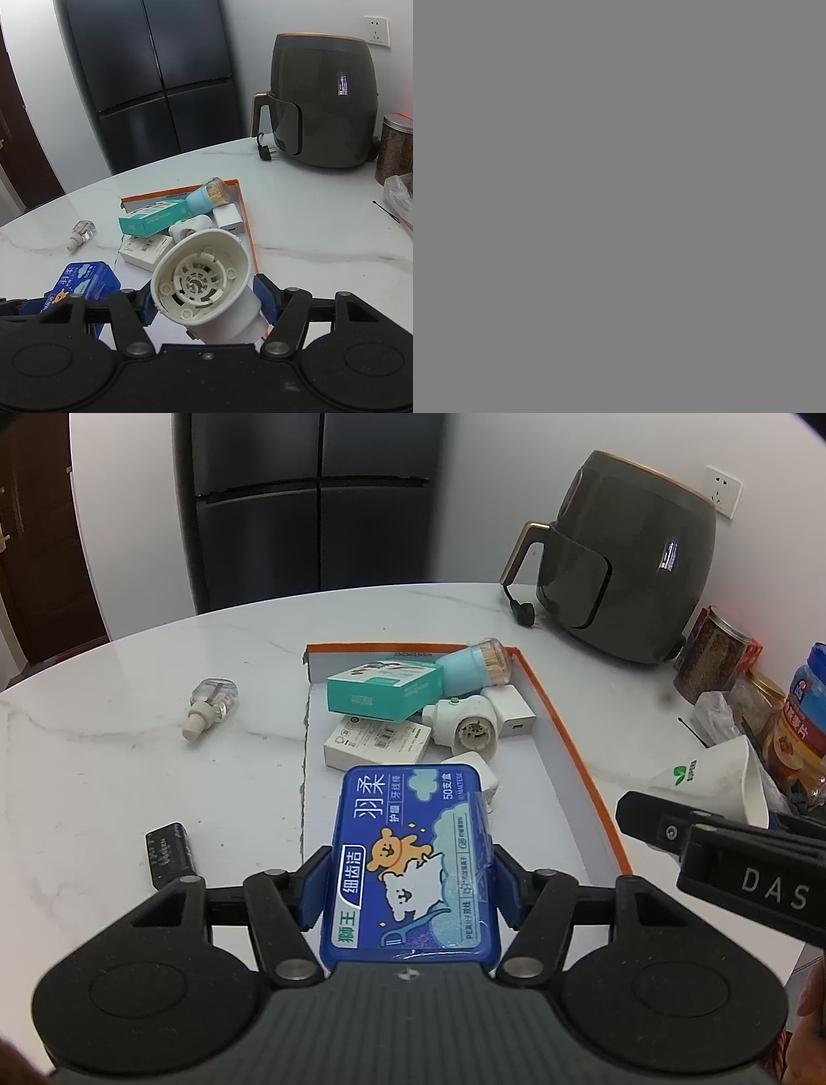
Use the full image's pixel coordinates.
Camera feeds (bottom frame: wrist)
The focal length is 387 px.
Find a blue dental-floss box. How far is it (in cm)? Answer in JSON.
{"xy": [413, 852], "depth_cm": 12.7}
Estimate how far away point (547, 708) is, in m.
0.344
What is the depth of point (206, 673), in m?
0.399
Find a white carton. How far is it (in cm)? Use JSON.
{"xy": [377, 744], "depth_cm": 31.1}
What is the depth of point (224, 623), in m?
0.476
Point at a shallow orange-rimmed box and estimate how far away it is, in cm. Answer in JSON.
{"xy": [556, 781], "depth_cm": 33.1}
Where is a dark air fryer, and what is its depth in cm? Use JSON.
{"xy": [630, 558], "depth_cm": 38.9}
